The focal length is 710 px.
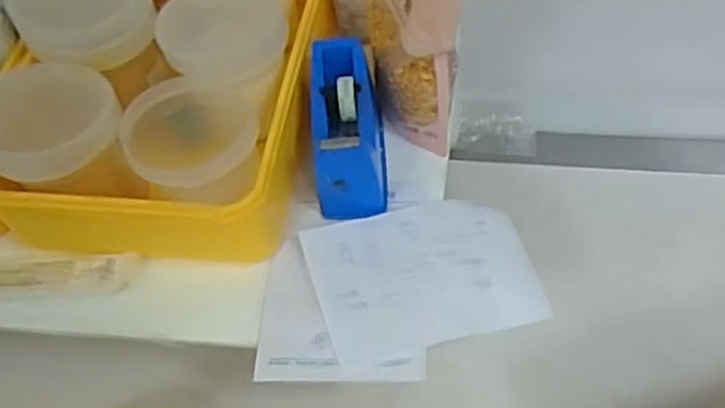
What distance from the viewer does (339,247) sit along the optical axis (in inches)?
23.29

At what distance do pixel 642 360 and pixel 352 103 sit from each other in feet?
1.268

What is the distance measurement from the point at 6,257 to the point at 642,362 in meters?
0.582

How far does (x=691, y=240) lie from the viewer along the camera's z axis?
2.338 ft

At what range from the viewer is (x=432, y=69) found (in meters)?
0.597

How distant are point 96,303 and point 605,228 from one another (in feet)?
1.601

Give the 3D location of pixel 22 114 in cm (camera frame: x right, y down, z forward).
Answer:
(-24.2, -6.3, 57.5)

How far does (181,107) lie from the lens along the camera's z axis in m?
0.592

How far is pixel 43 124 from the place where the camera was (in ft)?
1.922

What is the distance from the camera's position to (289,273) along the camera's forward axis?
1.933 feet

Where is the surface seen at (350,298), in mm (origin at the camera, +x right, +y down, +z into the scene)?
(-6, 77, 569)

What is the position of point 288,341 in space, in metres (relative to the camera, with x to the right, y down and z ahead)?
(-0.053, 0.108, 0.560)

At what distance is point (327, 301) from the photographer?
0.571m

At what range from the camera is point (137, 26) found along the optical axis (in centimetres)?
62.9

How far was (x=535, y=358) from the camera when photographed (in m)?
0.688
